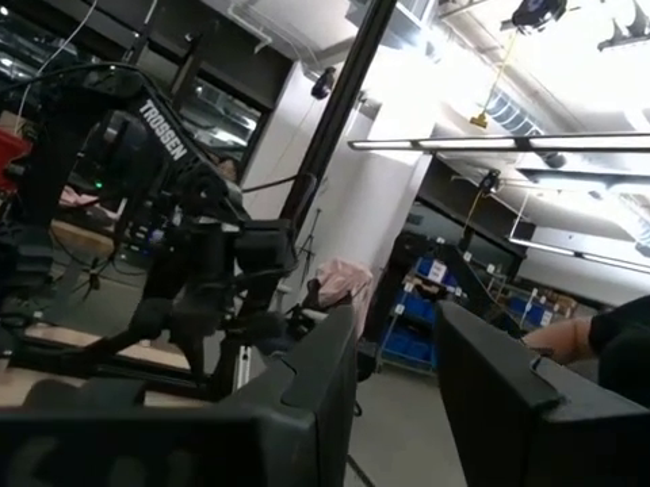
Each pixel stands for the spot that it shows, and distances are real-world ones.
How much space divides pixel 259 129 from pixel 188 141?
5.087 m

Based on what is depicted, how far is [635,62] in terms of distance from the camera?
2458mm

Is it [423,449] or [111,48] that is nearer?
[423,449]

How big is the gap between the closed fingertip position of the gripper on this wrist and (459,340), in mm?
26

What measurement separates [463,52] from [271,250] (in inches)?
135.30

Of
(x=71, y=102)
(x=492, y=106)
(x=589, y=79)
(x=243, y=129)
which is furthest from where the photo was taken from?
(x=243, y=129)

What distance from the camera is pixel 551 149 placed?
2.789m

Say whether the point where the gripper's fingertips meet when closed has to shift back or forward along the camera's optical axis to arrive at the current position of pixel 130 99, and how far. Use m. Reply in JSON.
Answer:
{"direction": "forward", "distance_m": 0.514}

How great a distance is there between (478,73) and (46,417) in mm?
3883

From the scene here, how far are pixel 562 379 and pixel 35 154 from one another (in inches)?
28.63

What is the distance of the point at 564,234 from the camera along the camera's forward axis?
17.752 ft

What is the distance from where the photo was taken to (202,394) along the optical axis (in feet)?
2.541

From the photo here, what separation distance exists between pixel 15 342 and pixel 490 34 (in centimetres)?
344.9

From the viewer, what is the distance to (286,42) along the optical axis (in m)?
4.958

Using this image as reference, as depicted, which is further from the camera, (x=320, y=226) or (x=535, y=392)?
(x=320, y=226)

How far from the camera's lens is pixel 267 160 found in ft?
17.496

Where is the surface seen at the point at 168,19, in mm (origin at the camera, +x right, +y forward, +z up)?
(-1711, 4955, 2468)

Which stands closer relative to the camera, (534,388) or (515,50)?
(534,388)

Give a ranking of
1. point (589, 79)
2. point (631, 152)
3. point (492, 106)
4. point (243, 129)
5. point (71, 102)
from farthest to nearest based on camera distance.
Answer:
point (243, 129)
point (492, 106)
point (589, 79)
point (631, 152)
point (71, 102)

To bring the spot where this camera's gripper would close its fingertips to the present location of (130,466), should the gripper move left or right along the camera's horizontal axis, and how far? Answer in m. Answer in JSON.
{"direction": "left", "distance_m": 0.034}

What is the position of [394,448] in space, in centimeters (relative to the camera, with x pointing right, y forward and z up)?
(54.7, 335.5, -160.0)

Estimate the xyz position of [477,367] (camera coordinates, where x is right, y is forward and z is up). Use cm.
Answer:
(2.7, 7.4, -2.2)

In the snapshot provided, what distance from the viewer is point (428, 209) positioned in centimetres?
594.2

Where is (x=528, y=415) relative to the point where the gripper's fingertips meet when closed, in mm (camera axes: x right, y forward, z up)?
(9, -51, -4)

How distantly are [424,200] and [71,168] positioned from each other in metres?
5.553

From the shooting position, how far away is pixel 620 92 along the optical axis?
9.174ft

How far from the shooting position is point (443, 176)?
5.894m
